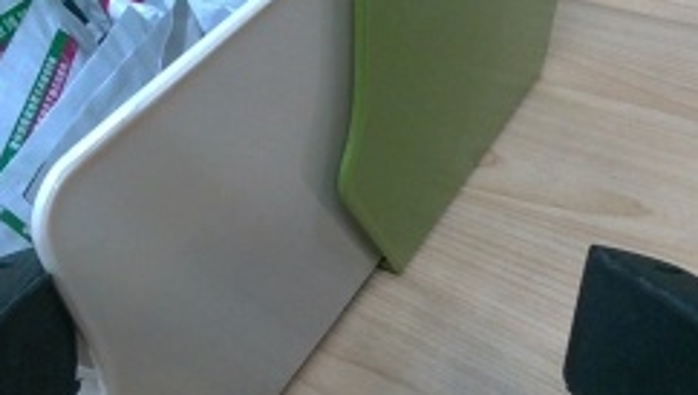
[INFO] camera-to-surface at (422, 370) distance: 18.1cm
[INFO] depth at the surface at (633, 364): 8.9cm
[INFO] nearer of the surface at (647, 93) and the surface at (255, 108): The surface at (255, 108)
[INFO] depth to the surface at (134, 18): 16.9cm
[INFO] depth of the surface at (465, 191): 22.9cm
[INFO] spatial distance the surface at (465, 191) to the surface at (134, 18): 12.5cm
